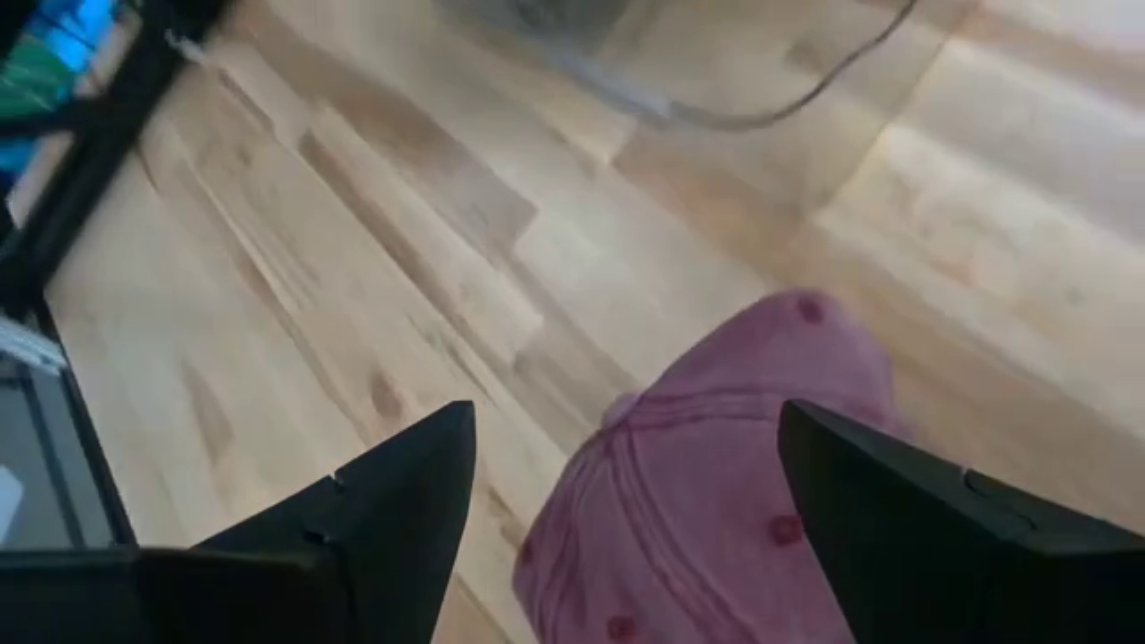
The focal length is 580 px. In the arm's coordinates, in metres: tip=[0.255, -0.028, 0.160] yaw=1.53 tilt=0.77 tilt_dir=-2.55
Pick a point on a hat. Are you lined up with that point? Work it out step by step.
Hat: at (725, 492)
Where the gripper would land if lowered vertically: (746, 437)
Offset right in the image ≈ -0.006 m
Offset up in the image ≈ -0.015 m
Image right, in the arm's axes = (cos(yaw), sin(yaw)) = (cos(1.53), sin(1.53)) = (0.041, 0.999)
Image up, in the arm's axes = (-sin(yaw), cos(yaw)) = (-0.999, 0.041)
Move = offset right × image right + offset up × image up = -0.006 × (0.041, 0.999) + (-0.015) × (-0.999, 0.041) = (0.015, -0.007) m
New position = tip + move = (0.255, -0.028) + (0.015, -0.007) = (0.270, -0.035) m
Distance to move = √(0.015² + (-0.007)²) = 0.017 m
Lined up (within 0.02 m)? 0.017 < 0.02, so yes
